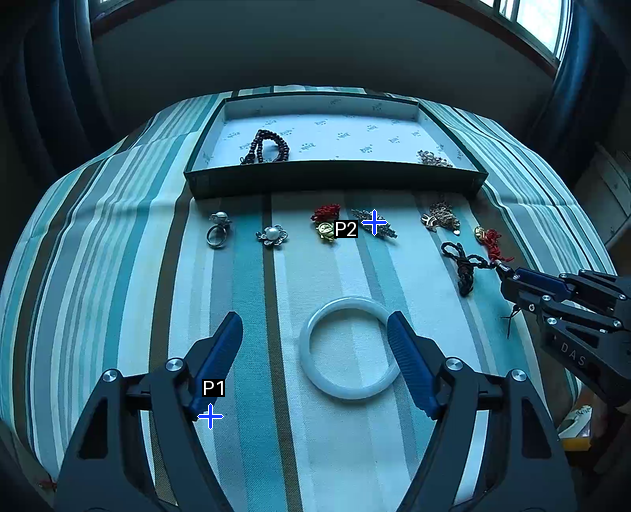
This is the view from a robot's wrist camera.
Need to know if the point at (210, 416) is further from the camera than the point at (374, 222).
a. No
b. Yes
a.

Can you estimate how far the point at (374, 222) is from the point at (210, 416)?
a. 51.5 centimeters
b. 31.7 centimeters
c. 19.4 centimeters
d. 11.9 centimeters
c.

